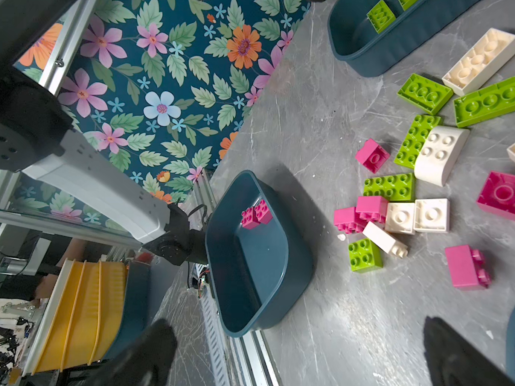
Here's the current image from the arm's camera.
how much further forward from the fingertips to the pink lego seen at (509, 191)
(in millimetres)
Roughly 134 mm

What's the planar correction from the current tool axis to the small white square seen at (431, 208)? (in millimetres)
Right by 145 mm, then down by 53 mm

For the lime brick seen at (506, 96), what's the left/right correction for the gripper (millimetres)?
Right by 216 mm

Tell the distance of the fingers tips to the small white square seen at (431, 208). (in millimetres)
Roughly 225 mm

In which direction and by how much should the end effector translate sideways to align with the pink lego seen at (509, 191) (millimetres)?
Right by 191 mm

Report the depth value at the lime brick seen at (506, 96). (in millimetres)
Roughly 255 mm

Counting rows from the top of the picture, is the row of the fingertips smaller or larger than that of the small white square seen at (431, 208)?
Larger

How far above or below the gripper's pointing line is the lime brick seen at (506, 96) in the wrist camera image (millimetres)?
Up by 49 mm

